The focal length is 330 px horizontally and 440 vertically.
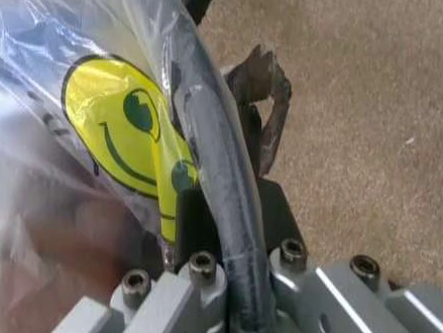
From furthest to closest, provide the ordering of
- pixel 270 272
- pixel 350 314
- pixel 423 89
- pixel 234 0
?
pixel 234 0
pixel 423 89
pixel 270 272
pixel 350 314

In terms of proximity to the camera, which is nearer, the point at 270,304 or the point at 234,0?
the point at 270,304

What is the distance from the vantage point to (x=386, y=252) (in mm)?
370

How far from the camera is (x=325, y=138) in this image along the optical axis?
16.12 inches

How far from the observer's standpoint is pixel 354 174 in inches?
15.43

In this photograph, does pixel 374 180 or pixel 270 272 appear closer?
pixel 270 272

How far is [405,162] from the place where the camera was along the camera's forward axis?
371 mm

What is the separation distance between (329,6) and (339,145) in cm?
13.0

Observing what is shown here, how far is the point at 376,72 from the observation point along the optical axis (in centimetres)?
39.0

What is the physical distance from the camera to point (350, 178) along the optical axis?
39.4cm

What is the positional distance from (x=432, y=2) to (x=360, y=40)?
0.230 feet

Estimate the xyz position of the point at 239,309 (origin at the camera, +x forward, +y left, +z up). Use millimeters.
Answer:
(90, -5, -29)

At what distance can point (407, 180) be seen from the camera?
0.37 m

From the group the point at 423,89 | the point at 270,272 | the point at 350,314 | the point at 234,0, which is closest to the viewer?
the point at 350,314

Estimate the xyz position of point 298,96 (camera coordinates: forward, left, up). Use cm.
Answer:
(42.9, -9.5, 6.6)

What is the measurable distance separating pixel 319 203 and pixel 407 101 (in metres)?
0.12

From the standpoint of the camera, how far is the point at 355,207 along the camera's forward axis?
1.273 ft

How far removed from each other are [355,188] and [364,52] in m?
0.12

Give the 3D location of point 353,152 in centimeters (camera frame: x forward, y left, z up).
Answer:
(39.4, -15.0, 1.2)

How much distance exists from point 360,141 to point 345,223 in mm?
72

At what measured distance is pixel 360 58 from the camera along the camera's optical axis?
39.9 centimetres

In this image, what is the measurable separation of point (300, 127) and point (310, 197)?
0.218ft

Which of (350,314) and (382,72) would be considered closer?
(350,314)
